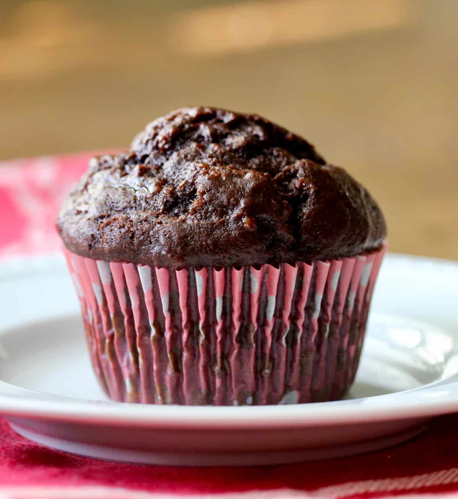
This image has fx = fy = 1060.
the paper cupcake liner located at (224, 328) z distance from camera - 0.233 m
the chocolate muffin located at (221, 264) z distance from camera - 0.225 m
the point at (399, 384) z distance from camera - 0.265 m
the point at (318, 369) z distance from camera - 0.243 m
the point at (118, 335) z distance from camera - 0.243 m
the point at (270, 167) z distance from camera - 0.241 m
